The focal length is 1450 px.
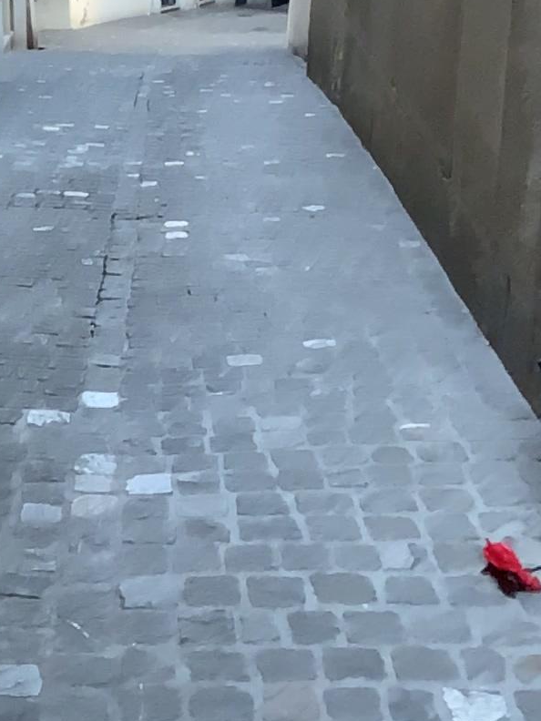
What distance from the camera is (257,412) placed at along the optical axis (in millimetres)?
3594

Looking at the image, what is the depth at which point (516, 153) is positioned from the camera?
387 cm

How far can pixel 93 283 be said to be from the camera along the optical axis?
473cm

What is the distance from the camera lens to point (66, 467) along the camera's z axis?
3.23 meters

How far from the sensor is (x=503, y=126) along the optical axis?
4036mm

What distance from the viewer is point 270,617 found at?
8.55 feet

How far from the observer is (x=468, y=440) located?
11.2ft

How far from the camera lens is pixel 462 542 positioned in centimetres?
290
